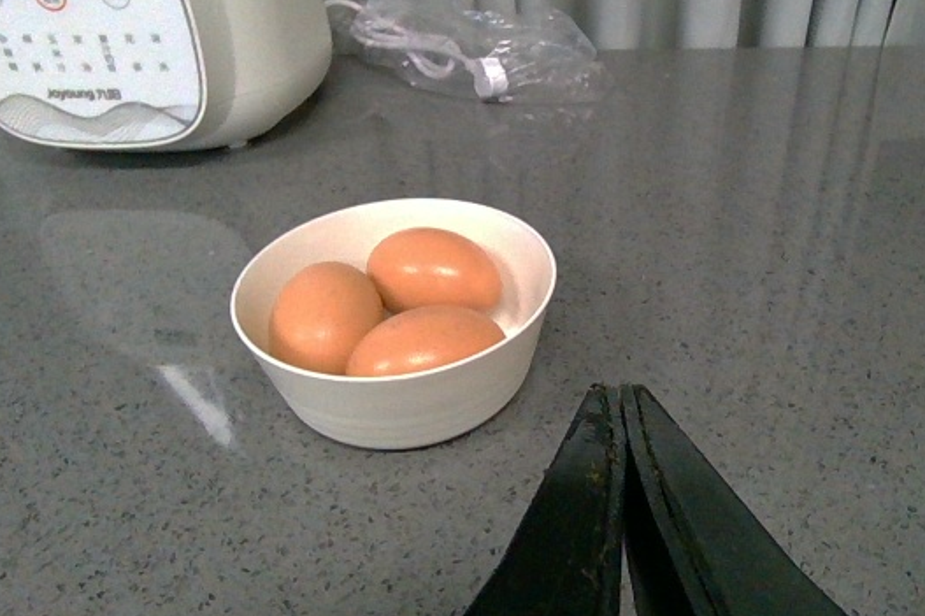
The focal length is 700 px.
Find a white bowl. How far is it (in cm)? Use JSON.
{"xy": [415, 409], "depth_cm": 22.7}
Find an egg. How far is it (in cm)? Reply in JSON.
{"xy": [427, 336], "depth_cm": 23.4}
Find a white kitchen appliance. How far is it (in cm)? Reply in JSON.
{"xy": [153, 18], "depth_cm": 39.3}
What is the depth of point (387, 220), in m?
0.30
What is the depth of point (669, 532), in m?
0.07
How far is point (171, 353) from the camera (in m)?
0.30
